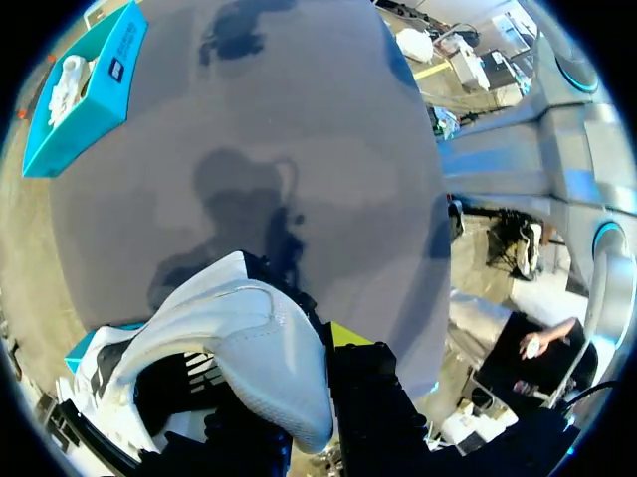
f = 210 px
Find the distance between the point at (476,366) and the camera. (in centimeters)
The point at (476,366) sits about 69.8 cm away.
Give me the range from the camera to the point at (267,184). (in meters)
That's 0.324 m.
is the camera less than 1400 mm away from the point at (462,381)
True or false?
False.
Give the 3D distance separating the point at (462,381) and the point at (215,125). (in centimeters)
Roughly 376.7 cm in a straight line.
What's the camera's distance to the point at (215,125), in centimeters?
It's 28.5 cm away.
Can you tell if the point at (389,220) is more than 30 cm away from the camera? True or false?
True.
